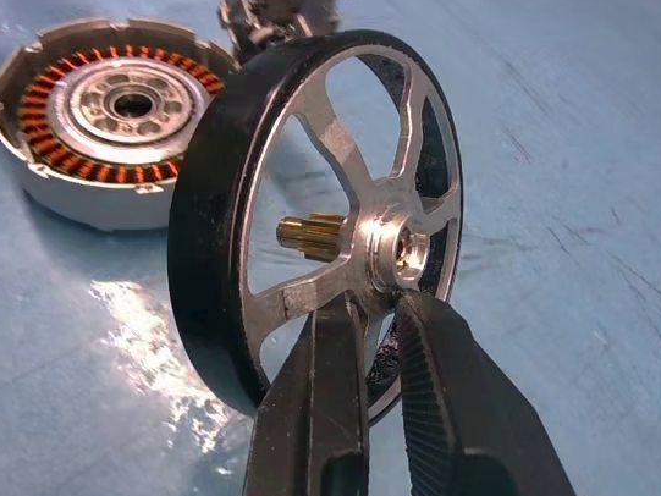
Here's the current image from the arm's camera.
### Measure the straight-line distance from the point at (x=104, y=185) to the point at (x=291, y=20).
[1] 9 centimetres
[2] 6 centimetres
1

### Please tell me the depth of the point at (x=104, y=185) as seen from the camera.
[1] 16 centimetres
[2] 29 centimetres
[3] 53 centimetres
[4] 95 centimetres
1

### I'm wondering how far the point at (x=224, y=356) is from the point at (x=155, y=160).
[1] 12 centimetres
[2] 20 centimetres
1

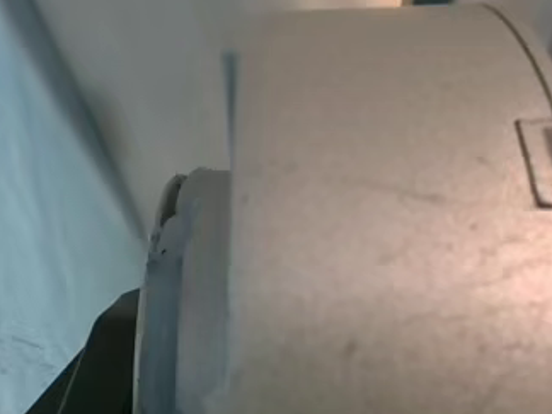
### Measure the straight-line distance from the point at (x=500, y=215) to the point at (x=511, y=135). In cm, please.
1 centimetre

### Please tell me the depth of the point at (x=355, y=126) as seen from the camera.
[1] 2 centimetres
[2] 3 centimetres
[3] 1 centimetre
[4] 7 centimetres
4

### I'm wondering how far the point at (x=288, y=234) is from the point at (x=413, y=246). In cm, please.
1 centimetre

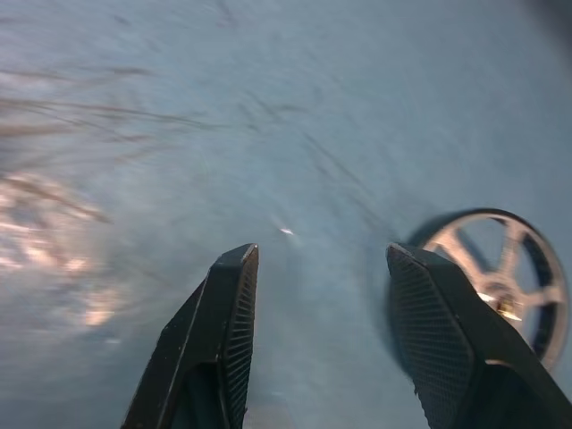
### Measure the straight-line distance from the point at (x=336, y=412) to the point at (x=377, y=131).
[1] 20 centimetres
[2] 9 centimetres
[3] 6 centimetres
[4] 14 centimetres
4

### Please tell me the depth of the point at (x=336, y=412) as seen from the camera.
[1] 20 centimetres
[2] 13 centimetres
2

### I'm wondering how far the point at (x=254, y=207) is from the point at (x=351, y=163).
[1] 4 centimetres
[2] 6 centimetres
2

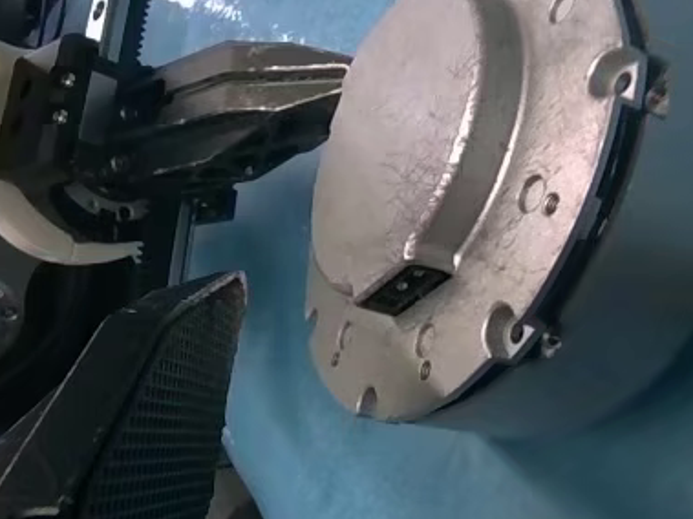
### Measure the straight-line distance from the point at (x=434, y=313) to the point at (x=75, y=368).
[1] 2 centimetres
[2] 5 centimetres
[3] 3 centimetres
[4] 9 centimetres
2

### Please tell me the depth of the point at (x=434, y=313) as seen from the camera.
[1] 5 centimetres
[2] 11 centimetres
2

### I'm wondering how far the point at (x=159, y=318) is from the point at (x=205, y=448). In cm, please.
2 centimetres

